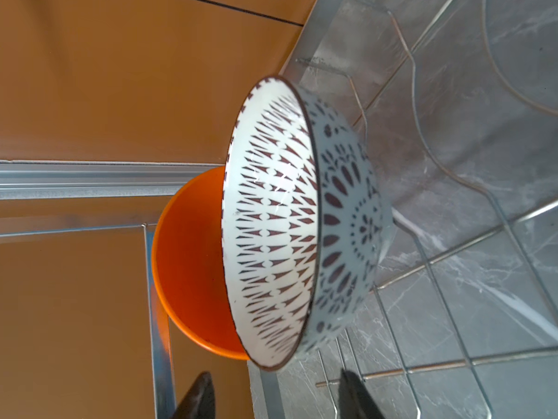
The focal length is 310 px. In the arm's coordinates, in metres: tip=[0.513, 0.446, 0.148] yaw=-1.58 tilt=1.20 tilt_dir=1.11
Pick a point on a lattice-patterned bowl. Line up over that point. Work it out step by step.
Lattice-patterned bowl: pixel (306, 214)
Spot straight below the gripper: (518, 318)
Error right in the picture ≈ -0.066 m
Error up in the picture ≈ 0.043 m
Picture right, in the arm's axes = (cos(yaw), sin(yaw)) = (cos(-1.58), sin(-1.58)) = (-0.009, -1.000)
Picture up, in the arm's axes = (-sin(yaw), cos(yaw)) = (1.000, -0.009)
Move = error right × picture right + error up × picture up = -0.066 × (-0.009, -1.000) + 0.043 × (1.000, -0.009) = (0.044, 0.066) m
Target = tip + move = (0.513, 0.446) + (0.044, 0.066) = (0.557, 0.512) m
Length of the move = √(0.044² + 0.066²) = 0.079 m
Already lined up (within 0.02 m)? 0.079 ≥ 0.02, so no
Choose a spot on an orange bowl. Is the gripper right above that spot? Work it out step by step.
Orange bowl: pixel (188, 260)
Spot straight below the gripper: (518, 318)
Error right in the picture ≈ -0.116 m
Error up in the picture ≈ 0.015 m
Picture right, in the arm's axes = (cos(yaw), sin(yaw)) = (cos(-1.58), sin(-1.58)) = (-0.009, -1.000)
Picture up, in the arm's axes = (-sin(yaw), cos(yaw)) = (1.000, -0.009)
Move = error right × picture right + error up × picture up = -0.116 × (-0.009, -1.000) + 0.015 × (1.000, -0.009) = (0.016, 0.116) m
Target = tip + move = (0.513, 0.446) + (0.016, 0.116) = (0.529, 0.562) m
Length of the move = √(0.016² + 0.116²) = 0.117 m
Lined up (within 0.02 m)? 0.117 ≥ 0.02, so no
